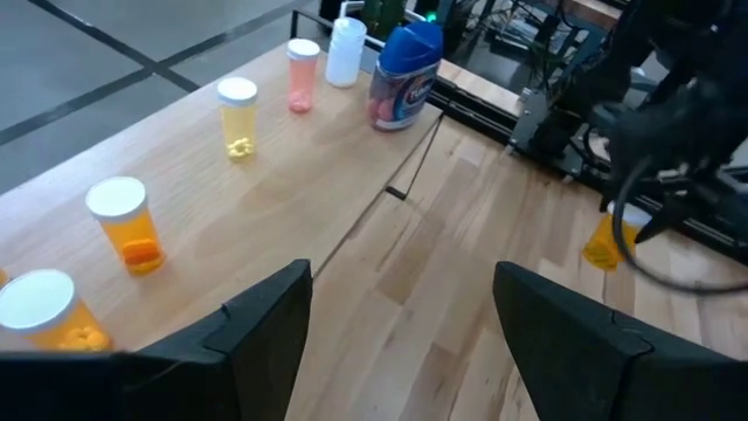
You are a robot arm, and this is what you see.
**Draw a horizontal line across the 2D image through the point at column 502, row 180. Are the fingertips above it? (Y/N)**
N.

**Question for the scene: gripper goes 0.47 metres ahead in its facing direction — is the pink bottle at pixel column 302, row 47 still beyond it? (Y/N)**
N.

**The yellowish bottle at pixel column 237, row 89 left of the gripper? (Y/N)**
Y.

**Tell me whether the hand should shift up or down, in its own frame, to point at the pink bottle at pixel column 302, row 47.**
up

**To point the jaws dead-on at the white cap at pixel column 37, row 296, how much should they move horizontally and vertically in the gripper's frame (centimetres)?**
left by 15.0; down by 3.0

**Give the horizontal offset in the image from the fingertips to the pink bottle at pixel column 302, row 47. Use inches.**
left by 2.9

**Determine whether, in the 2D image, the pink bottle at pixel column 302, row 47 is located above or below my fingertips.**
Above.

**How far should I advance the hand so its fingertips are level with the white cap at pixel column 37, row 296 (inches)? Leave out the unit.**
1.5

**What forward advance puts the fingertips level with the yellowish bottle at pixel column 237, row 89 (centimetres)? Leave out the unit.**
18.5

